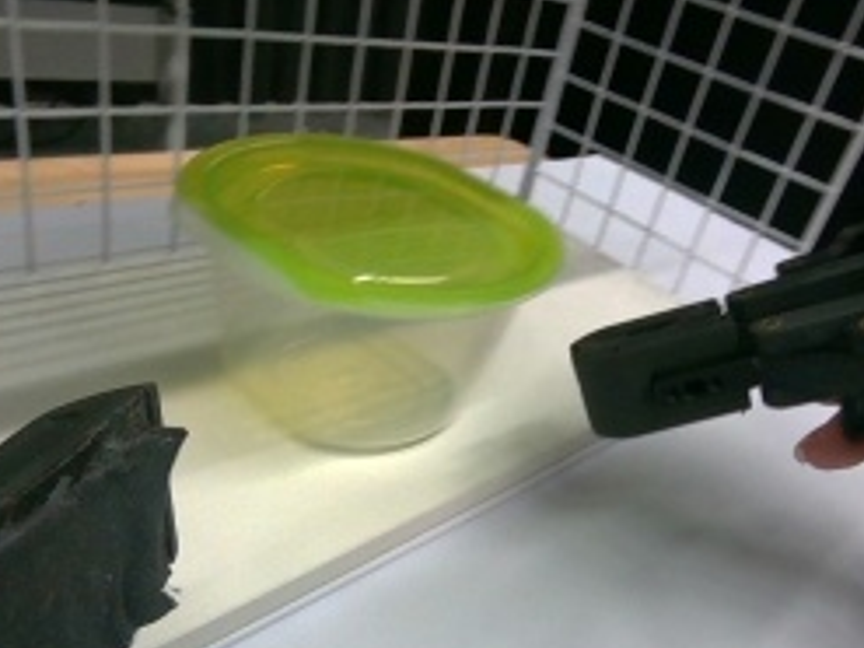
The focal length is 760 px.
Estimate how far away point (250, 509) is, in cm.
19.6
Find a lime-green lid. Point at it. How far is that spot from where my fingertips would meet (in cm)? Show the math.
Where the fingertips would meet: at (530, 443), depth ≈ 11.4 cm
Lime-green lid: at (390, 236), depth ≈ 21.7 cm
Ahead = object depth - fingertip depth = 21.7 - 11.4 = 10.3 cm
Right of the fingertips ≈ -3.1 cm
Down from the fingertips ≈ -5.2 cm
Distance = √(ahead² + right² + down²) = √(10.3² + (-3.1)² + (-5.2)²) = 11.9 cm
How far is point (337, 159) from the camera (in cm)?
24.2
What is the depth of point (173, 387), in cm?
22.6
